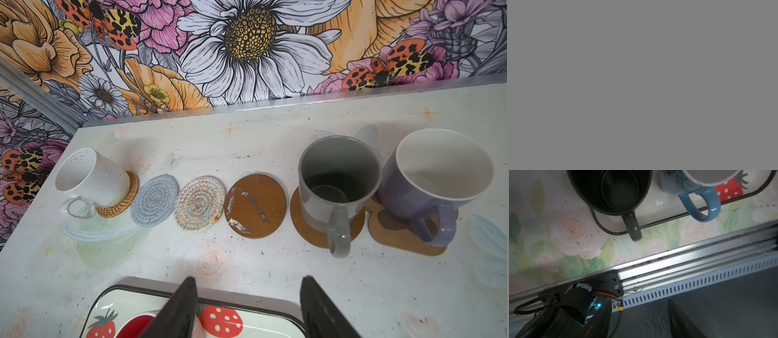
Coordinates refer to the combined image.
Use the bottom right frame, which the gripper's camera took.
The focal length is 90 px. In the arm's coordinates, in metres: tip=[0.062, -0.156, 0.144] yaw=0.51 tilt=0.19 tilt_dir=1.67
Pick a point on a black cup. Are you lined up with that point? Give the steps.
Black cup: at (613, 190)
Where the gripper would land: (635, 255)
Error right in the picture ≈ -0.038 m
Error up in the picture ≈ 0.126 m
Picture right, in the arm's axes = (cos(yaw), sin(yaw)) = (cos(0.51), sin(0.51)) = (0.873, 0.488)
Picture up, in the arm's axes = (-sin(yaw), cos(yaw)) = (-0.488, 0.873)
Move = error right × picture right + error up × picture up = -0.038 × (0.873, 0.488) + 0.126 × (-0.488, 0.873) = (-0.095, 0.091) m
Goal = tip + move = (0.062, -0.156) + (-0.095, 0.091) = (-0.033, -0.065) m
Distance to move = √((-0.095)² + 0.091²) = 0.132 m
Lined up (within 0.02 m)? 0.132 ≥ 0.02, so no
